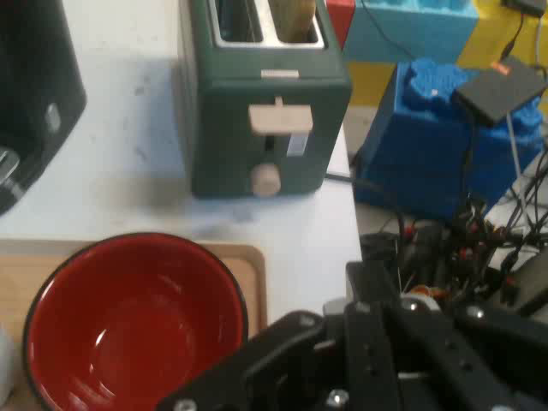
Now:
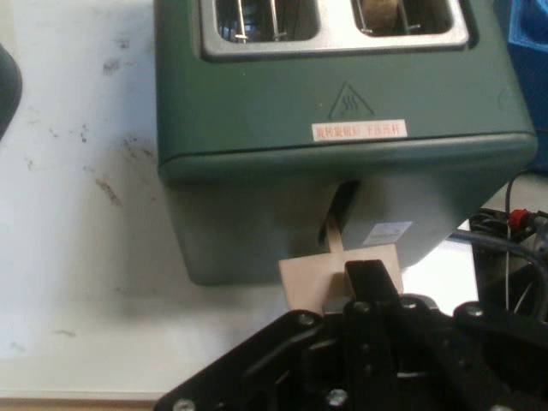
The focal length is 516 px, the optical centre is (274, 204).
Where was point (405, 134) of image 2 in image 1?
[298, 75]
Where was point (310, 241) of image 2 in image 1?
[261, 149]
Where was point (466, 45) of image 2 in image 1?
[323, 48]
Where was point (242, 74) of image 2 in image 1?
[232, 53]
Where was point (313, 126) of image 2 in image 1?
[261, 70]
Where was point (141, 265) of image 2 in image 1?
[162, 190]
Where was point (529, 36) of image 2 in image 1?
[409, 108]
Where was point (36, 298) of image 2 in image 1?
[101, 204]
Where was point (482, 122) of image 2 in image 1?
[329, 73]
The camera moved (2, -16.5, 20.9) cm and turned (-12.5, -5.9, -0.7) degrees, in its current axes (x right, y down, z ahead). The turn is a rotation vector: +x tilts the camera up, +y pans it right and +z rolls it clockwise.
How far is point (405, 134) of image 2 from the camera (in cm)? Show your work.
Same point in image 1: (298, 75)
Lens distortion: small
Corrected for the turn = (298, 75) rotated by (12.5, 5.9, 0.7) degrees = (359, -55)
Shift in y = -55 - 134 = -189 px
Pixels from centre = -55 - 204 = -259 px
Depth = (focal length * move down - pixels from centre * move ahead) / shift = (516 * (-16.5) - (-259) * 20.9) / (-189) = (-8514 - (-5413.1)) / (-189) = -3100.9 / (-189) = 16.4 cm
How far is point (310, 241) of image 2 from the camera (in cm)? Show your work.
Same point in image 1: (261, 149)
Lens distortion: small
Corrected for the turn = (261, 149) rotated by (12.5, 5.9, 0.7) degrees = (317, 30)
Shift in y = 30 - 241 = -211 px
Pixels from centre = 30 - 204 = -174 px
Depth = (focal length * move down - pixels from centre * move ahead) / shift = (516 * (-16.5) - (-174) * 20.9) / (-211) = (-8514 - (-3636.6)) / (-211) = -4877.4 / (-211) = 23.1 cm
